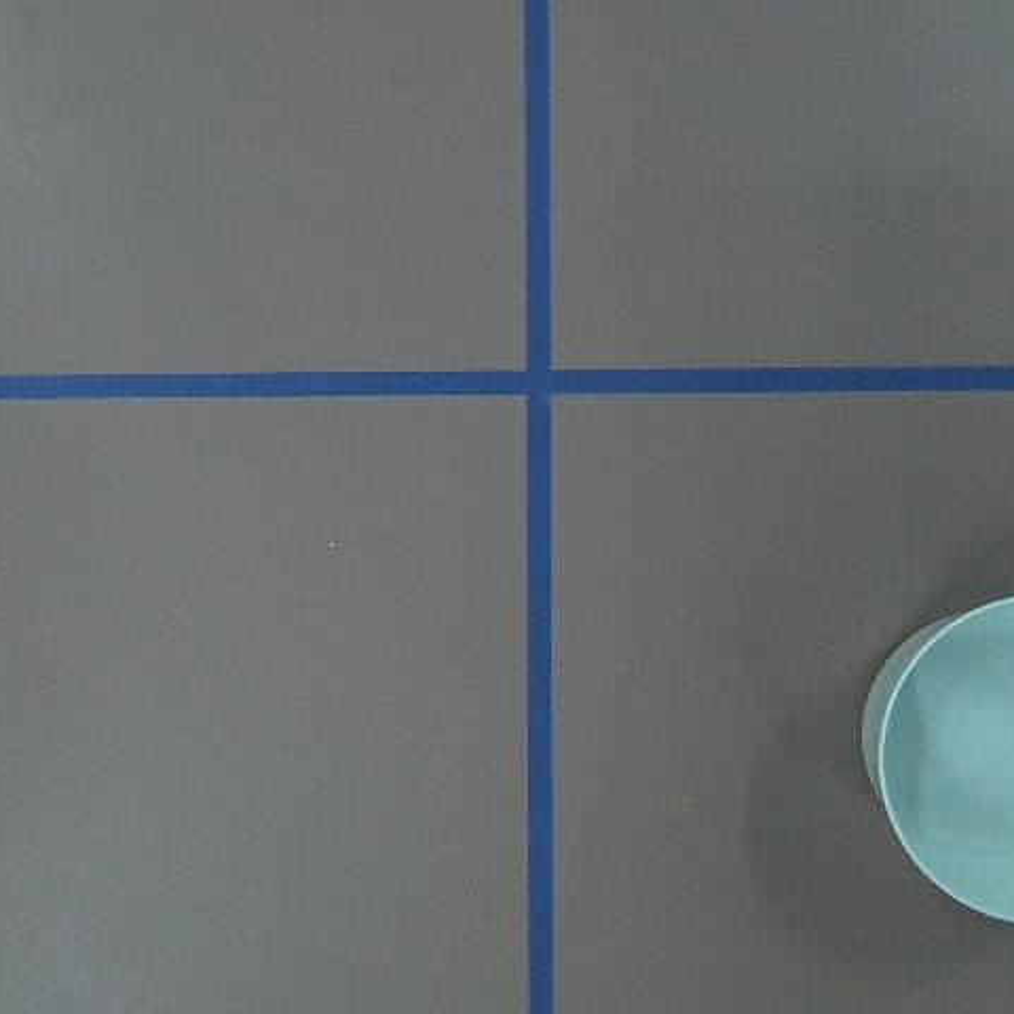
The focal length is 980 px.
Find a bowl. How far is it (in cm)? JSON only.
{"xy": [1004, 757], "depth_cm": 39.9}
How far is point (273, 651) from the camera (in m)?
0.412
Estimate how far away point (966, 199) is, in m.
0.403
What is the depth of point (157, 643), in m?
0.414
